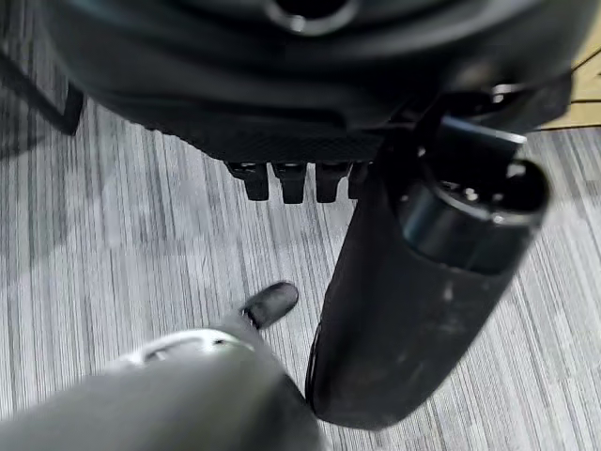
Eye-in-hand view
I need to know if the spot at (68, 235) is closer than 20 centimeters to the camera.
No
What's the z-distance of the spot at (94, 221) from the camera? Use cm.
Around 58.5 centimeters.
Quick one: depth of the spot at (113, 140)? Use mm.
Depth: 628 millimeters.
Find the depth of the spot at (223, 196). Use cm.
Around 63.9 centimeters.
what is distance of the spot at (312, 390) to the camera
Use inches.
It's 3.4 inches away.
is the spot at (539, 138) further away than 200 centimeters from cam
No
